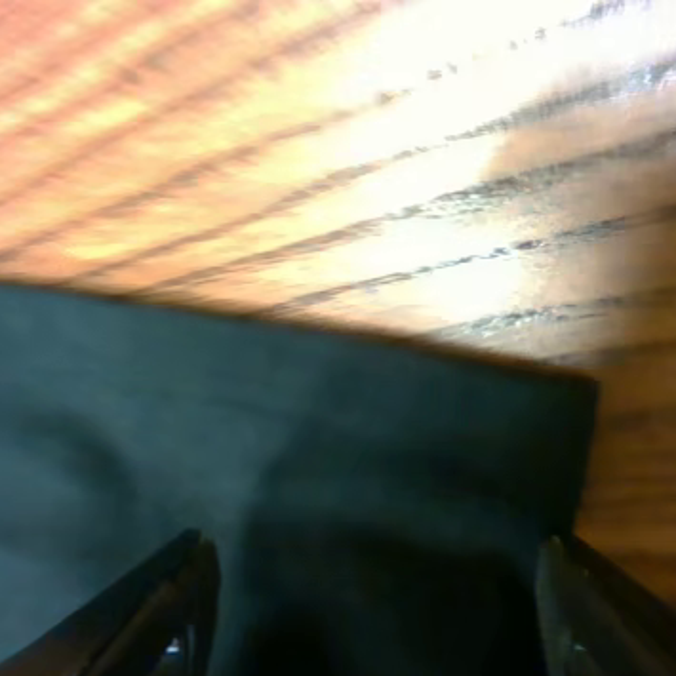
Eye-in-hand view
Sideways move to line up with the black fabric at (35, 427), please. left: 7 cm
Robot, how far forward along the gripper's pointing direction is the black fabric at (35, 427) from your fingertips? 3 cm
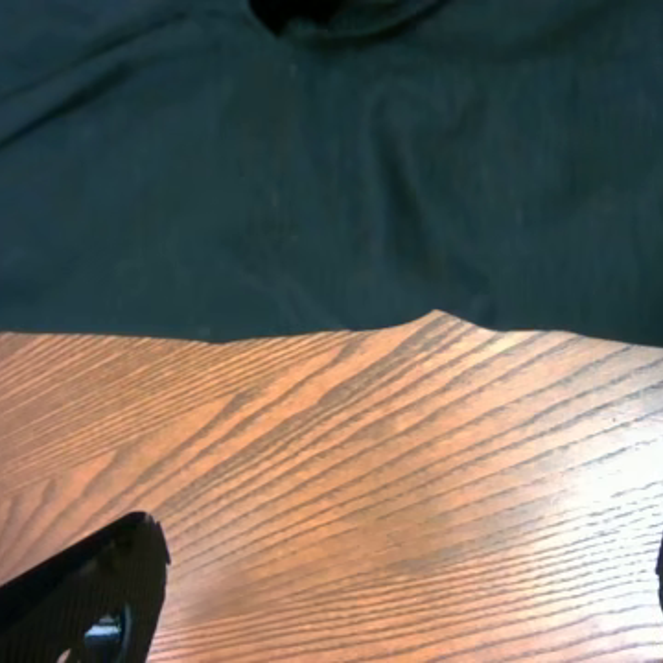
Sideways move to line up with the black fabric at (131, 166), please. left: 14 cm
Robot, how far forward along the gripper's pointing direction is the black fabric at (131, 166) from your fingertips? 23 cm
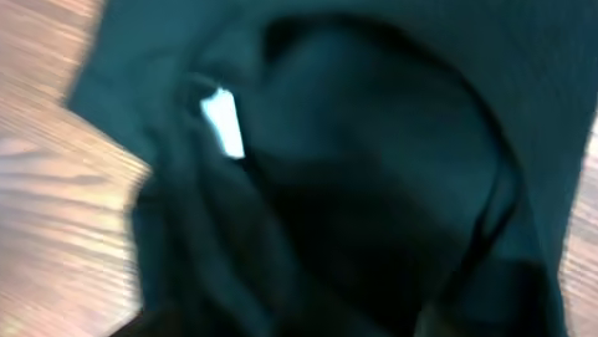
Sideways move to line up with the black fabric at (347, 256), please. right: 3 cm
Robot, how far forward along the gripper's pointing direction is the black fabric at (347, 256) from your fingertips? 11 cm
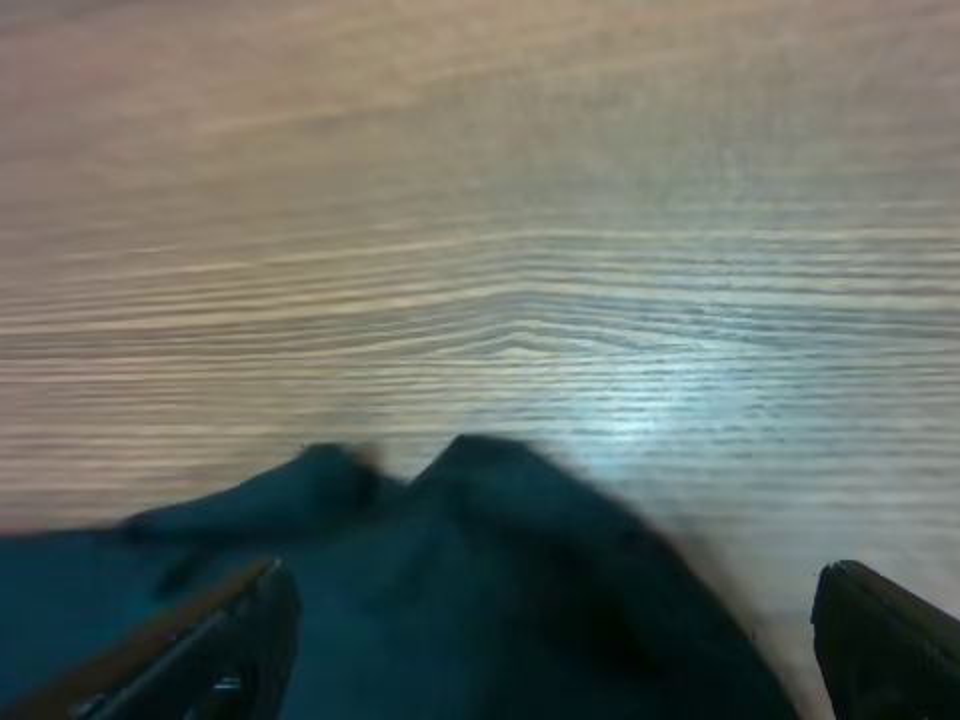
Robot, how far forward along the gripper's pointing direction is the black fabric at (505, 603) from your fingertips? 8 cm
